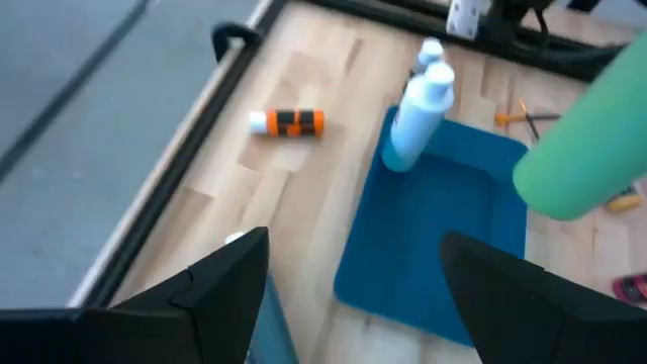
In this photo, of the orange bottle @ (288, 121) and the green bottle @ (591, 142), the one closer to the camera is the green bottle.
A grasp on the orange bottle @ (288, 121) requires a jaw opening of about 0.036 meters.
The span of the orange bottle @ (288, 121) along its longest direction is 0.099 meters.
